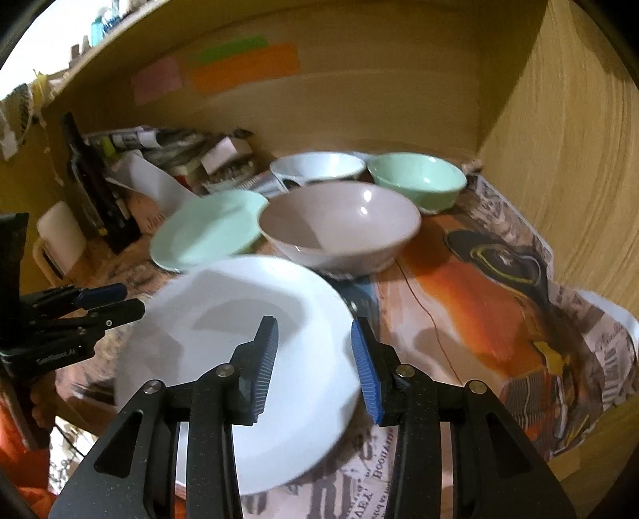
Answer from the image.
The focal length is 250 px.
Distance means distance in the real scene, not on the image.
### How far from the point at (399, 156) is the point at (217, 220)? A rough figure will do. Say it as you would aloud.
Thirty centimetres

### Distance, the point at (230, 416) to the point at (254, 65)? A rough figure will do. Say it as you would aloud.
Forty-six centimetres

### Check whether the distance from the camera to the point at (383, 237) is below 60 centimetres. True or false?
True

